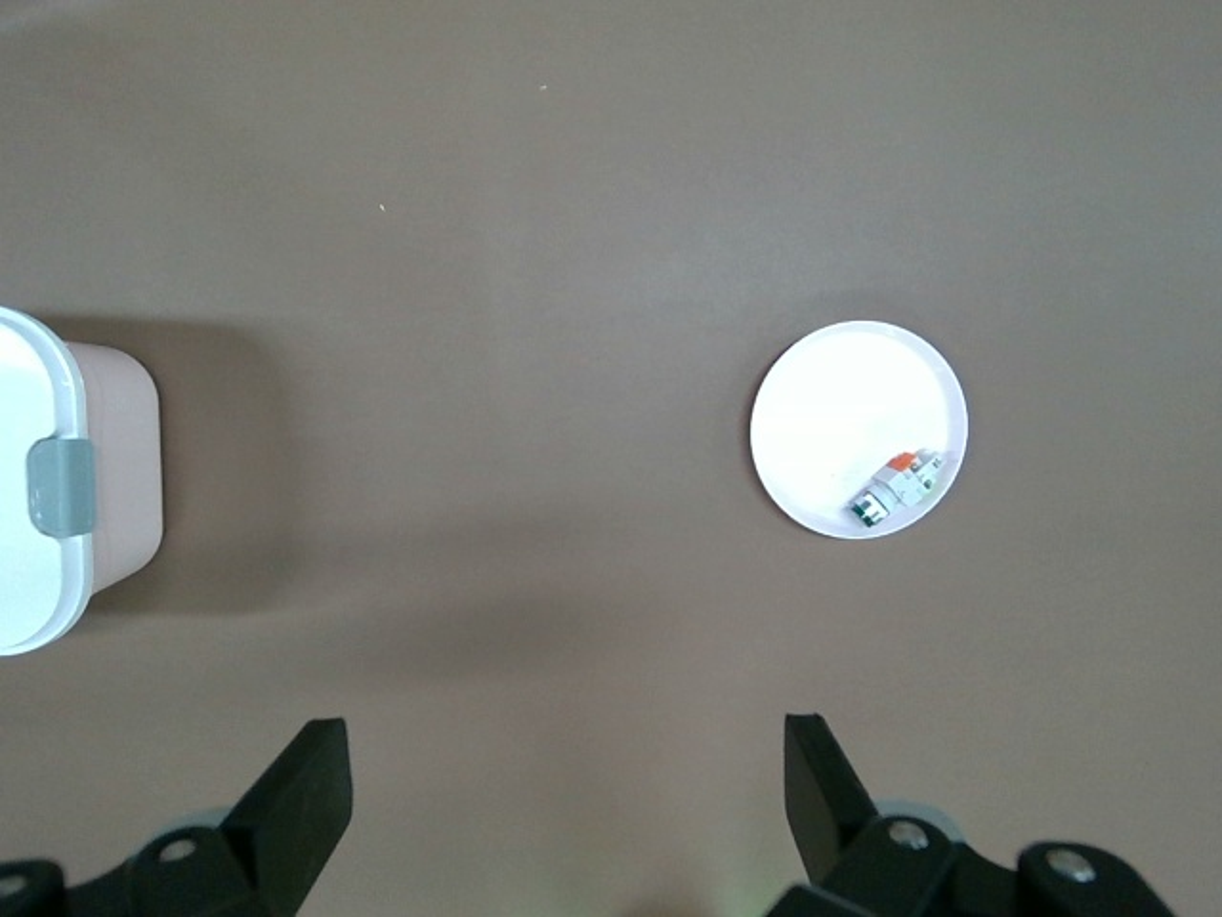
> Does the width of the white plate exceed 40cm? Return a boolean.
false
